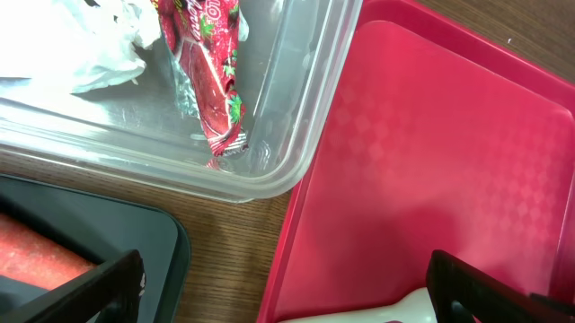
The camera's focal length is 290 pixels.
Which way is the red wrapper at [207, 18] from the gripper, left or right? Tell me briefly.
Left for the red wrapper at [207, 18].

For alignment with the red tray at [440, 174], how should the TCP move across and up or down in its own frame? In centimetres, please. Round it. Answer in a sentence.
It's 13 cm right and 5 cm down in the gripper's frame.

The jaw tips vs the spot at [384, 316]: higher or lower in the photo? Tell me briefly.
The jaw tips are higher in the photo.

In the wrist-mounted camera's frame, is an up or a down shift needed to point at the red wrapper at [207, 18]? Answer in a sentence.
The answer is up.

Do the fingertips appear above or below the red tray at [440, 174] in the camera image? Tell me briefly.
The fingertips appear below the red tray at [440, 174] in the camera image.

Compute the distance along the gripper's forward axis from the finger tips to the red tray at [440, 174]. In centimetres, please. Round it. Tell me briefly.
15 cm ahead.

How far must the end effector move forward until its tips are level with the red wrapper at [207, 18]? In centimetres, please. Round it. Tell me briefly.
The red wrapper at [207, 18]: 12 cm.

